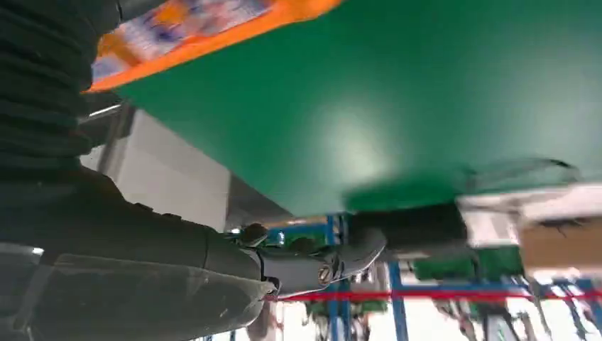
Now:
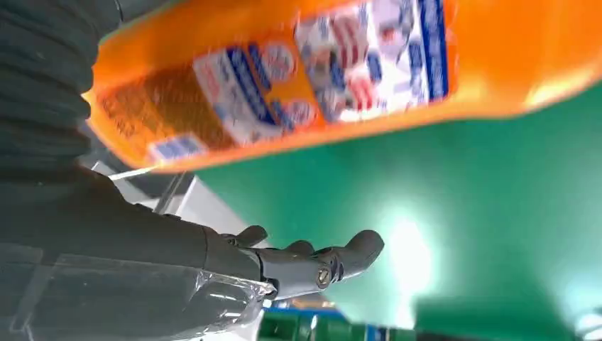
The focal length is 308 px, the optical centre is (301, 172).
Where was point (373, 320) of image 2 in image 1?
[316, 211]
